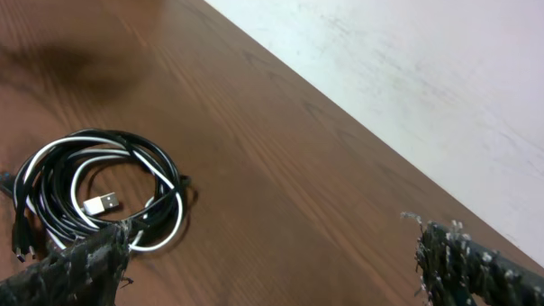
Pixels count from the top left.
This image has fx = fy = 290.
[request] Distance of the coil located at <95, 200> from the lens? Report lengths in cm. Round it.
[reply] 26 centimetres
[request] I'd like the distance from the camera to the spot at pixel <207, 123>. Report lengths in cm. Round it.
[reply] 42 centimetres
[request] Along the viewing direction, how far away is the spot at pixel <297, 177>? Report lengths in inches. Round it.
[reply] 16 inches
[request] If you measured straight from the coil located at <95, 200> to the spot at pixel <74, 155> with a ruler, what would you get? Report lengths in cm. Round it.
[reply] 5 centimetres
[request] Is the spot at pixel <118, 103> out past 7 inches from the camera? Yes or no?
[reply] yes
